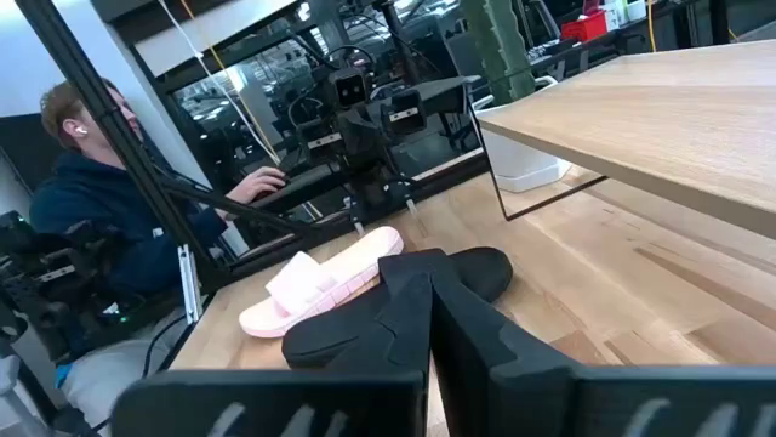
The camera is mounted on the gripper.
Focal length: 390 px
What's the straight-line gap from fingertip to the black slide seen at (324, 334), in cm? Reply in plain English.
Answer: Measured at the fingertips, my distance to the black slide seen at (324, 334) is 33.6 cm.
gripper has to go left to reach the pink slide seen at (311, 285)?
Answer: yes
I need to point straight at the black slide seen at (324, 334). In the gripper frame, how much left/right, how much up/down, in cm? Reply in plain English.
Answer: In the gripper frame, pointing the fingers straight at the black slide seen at (324, 334) calls for a shift of 8.7 cm to the left and 20.5 cm down.
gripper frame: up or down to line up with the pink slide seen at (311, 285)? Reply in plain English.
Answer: In the end effector's frame, pointing straight at the pink slide seen at (311, 285) requires the gripper to move down.
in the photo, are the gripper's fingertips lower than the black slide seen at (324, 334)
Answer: No.
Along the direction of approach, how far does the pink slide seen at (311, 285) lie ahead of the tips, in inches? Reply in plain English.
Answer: The forward offset of the pink slide seen at (311, 285) from the gripper's fingertips along the approach axis is 13.7 in.
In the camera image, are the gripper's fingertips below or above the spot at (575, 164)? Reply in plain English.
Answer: The gripper's fingertips appear below the spot at (575, 164) in the camera image.
